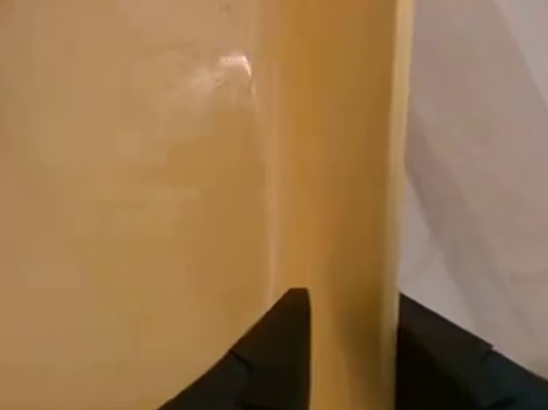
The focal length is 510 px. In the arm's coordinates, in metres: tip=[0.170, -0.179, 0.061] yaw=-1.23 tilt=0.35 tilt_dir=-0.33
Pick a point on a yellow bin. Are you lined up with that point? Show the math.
Yellow bin: pixel (97, 109)
Where the gripper would land: (287, 264)
Gap right in the image ~ -0.058 m
Gap up in the image ~ 0.049 m
Image right, in the arm's axes = (cos(yaw), sin(yaw)) = (cos(-1.23), sin(-1.23)) = (0.334, -0.942)
Image up, in the arm's axes = (-sin(yaw), cos(yaw)) = (0.942, 0.334)
Move = gap right * image right + gap up * image up = -0.058 * (0.334, -0.942) + 0.049 * (0.942, 0.334) = (0.027, 0.071) m
Goal = tip + move = (0.170, -0.179) + (0.027, 0.071) = (0.197, -0.108) m
Distance to move = sqrt(0.027**2 + 0.071**2) = 0.076 m
Lined up (within 0.02 m)? 0.076 >= 0.02, so no
